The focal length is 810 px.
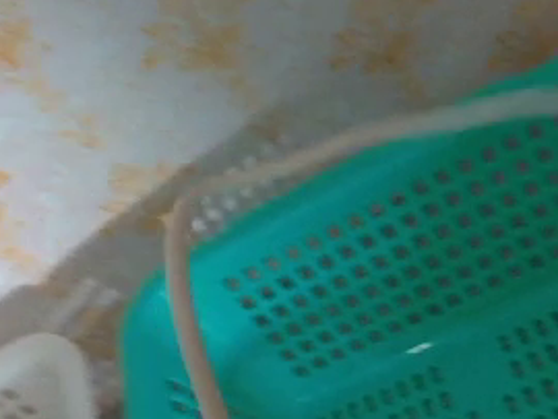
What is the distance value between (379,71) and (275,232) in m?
0.117

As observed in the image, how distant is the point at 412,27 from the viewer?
415 mm

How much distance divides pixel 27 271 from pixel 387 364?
0.628ft

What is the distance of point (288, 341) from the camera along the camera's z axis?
39.3cm

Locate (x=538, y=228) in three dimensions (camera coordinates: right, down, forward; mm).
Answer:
(119, 9, 373)

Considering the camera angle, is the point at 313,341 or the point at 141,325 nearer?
the point at 141,325

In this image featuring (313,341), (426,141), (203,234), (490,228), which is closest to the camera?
(426,141)

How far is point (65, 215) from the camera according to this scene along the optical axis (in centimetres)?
40.5

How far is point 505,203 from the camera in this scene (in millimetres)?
364

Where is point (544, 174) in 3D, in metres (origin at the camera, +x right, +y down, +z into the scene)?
(0.116, -0.015, 0.357)

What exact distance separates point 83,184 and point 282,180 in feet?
0.330

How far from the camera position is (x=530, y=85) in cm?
33.8

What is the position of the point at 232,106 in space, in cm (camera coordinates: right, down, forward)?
(-2.3, -5.0, 40.3)

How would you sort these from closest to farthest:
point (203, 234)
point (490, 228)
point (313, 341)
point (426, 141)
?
point (426, 141) < point (490, 228) < point (313, 341) < point (203, 234)

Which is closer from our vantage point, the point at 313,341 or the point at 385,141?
the point at 385,141

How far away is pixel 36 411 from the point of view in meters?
0.403

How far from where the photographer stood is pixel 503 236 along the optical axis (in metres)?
0.374

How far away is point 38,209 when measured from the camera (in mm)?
397

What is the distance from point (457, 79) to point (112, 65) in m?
0.190

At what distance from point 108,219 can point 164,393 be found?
0.114 metres

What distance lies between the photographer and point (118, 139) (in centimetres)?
39.0

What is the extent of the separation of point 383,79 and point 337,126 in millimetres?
34

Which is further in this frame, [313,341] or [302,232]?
[313,341]
